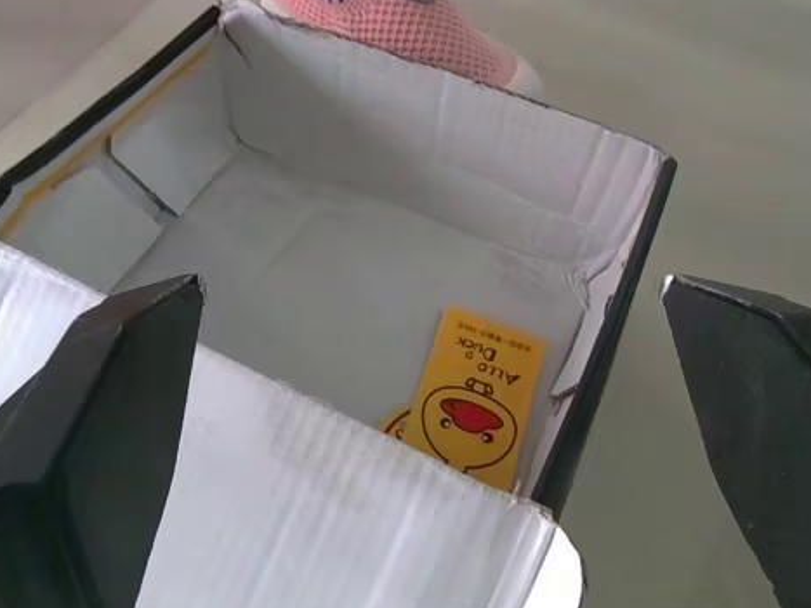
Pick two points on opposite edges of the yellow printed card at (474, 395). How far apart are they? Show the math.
True size ≈ 3.8 cm
Edges: (423, 377), (529, 416)
Apparent size = √((529 - 423)² + (416 - 377)²) = 113 px
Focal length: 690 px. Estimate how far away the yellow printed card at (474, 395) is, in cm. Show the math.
Distance = focal length × true size / apparent size = 690 × 3.8 / 113 = 23.2 cm
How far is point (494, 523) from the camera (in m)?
0.14
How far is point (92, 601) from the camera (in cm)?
6.6
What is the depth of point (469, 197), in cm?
25.8
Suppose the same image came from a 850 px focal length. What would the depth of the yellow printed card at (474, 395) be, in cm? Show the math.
Distance = focal length × true size / apparent size = 850 × 3.8 / 113 = 28.6 cm
